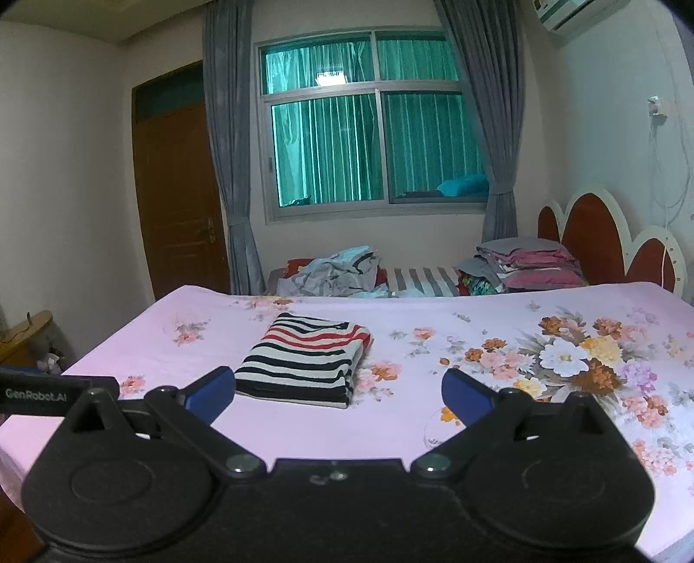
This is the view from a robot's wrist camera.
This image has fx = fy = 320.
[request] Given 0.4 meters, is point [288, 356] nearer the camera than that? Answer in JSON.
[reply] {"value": false}
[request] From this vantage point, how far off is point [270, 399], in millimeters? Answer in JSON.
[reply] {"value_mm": 547}
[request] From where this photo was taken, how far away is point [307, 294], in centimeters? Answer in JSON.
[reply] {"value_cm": 163.9}
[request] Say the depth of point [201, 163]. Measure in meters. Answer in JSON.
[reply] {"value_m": 2.184}
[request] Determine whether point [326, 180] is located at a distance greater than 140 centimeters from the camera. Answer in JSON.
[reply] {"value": true}
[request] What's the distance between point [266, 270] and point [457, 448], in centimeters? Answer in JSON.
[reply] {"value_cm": 242.0}
